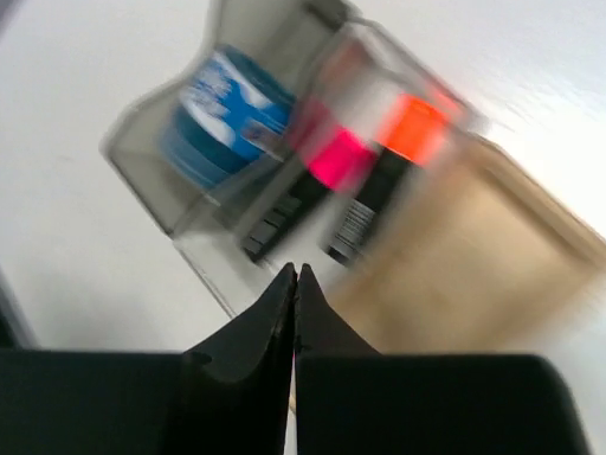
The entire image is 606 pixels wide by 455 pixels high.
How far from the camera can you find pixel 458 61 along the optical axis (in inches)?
10.47

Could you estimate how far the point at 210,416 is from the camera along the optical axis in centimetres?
4.6

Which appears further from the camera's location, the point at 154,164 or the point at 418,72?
the point at 154,164

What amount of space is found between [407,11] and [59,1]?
309 millimetres

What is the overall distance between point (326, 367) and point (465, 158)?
0.253m

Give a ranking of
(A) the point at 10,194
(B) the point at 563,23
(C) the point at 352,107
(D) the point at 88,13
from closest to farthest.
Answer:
(B) the point at 563,23 → (C) the point at 352,107 → (D) the point at 88,13 → (A) the point at 10,194

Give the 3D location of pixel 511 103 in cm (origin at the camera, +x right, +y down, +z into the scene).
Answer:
(11.7, -6.9, 25.4)

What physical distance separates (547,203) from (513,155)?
0.104 feet

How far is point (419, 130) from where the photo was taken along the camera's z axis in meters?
0.259

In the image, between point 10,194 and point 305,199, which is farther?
point 10,194

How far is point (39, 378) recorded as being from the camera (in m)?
0.034

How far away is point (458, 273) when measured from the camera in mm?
266

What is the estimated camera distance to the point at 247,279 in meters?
0.324

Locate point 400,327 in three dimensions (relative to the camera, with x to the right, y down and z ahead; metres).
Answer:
(0.059, 0.061, 0.280)

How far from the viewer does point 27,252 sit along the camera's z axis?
41.7cm

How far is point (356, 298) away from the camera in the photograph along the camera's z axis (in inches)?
11.45

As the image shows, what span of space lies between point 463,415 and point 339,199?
0.874 feet

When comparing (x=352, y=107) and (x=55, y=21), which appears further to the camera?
(x=55, y=21)

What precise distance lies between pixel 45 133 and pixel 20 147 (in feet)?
0.112

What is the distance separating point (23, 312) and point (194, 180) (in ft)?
0.854

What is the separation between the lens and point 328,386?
3.3 centimetres

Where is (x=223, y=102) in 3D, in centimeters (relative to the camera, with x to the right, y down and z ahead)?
(-4.4, -6.8, 25.4)

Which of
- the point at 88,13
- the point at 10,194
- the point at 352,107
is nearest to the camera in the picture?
the point at 352,107
